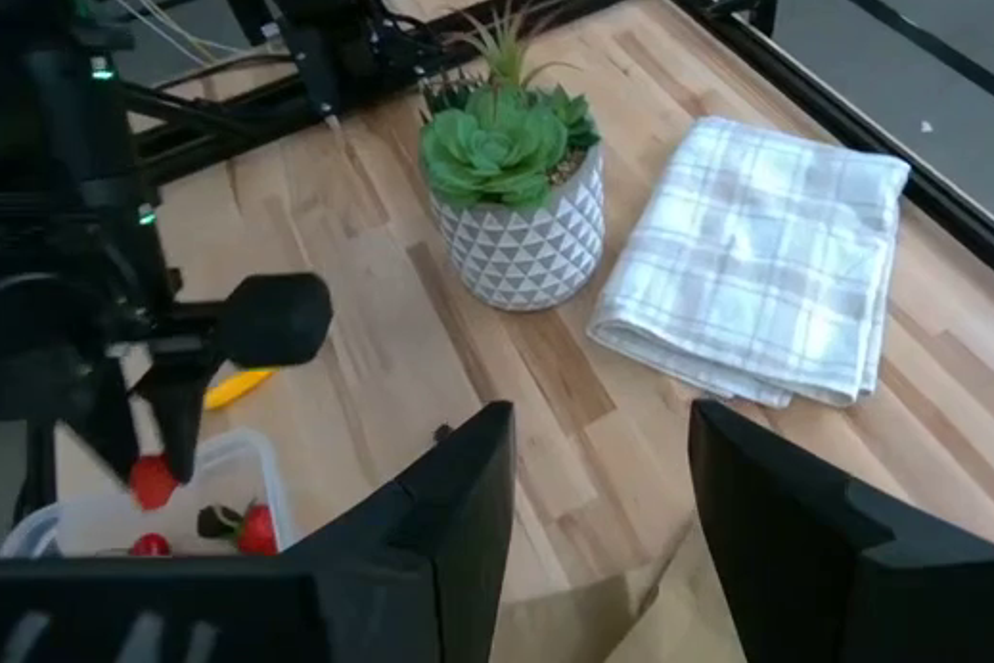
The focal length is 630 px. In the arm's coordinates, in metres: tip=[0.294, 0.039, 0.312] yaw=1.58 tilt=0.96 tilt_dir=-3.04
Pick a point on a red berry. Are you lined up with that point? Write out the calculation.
Red berry: pixel (150, 481)
Spot straight below the gripper: (642, 649)
Gap right in the image ≈ -0.229 m
Gap up in the image ≈ 0.055 m
Image right, in the arm's axes = (cos(yaw), sin(yaw)) = (cos(1.58), sin(1.58)) = (-0.009, 1.000)
Image up, in the arm's axes = (-sin(yaw), cos(yaw)) = (-1.000, -0.009)
Move = gap right × image right + gap up × image up = -0.229 × (-0.009, 1.000) + 0.055 × (-1.000, -0.009) = (-0.053, -0.229) m
Goal = tip + move = (0.294, 0.039) + (-0.053, -0.229) = (0.241, -0.190) m
Length of the move = √((-0.053)² + (-0.229)²) = 0.235 m
Lined up (within 0.02 m)? 0.235 ≥ 0.02, so no
